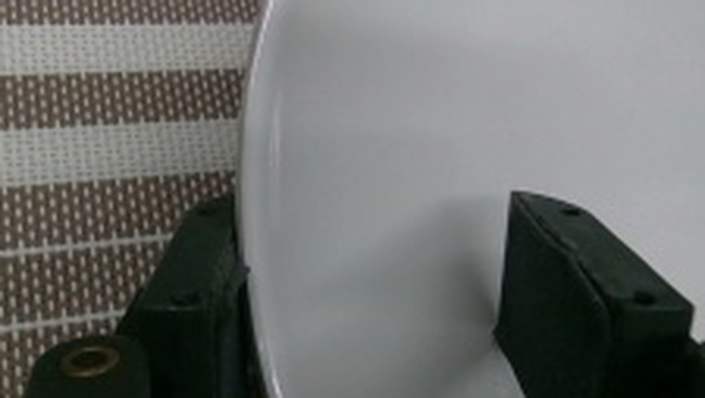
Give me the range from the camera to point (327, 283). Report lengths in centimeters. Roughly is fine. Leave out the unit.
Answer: 10
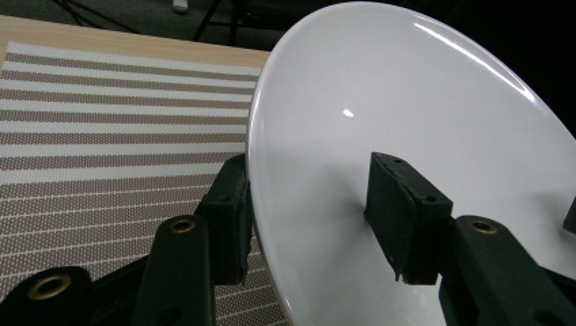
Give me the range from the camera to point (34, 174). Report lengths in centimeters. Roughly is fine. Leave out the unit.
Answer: 21
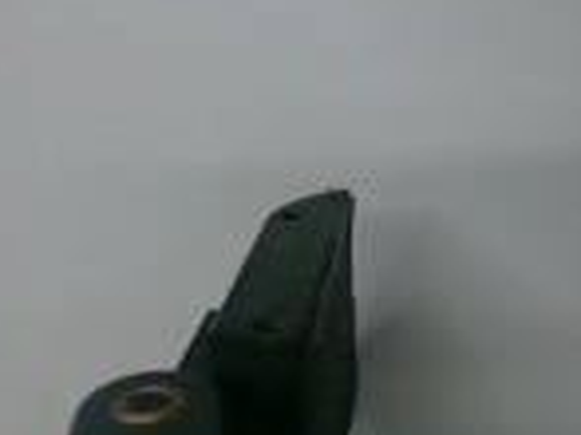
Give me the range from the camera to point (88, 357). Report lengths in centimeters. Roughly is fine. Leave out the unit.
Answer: 14
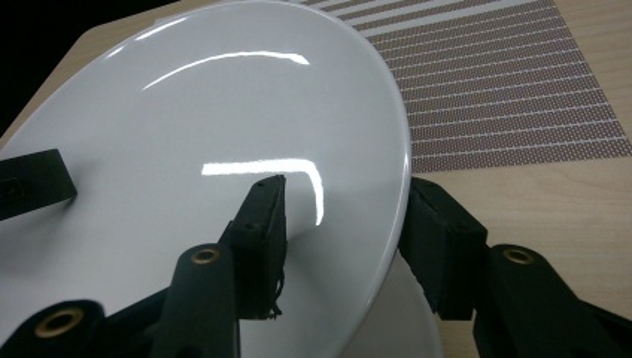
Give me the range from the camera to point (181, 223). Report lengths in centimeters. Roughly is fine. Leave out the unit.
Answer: 15
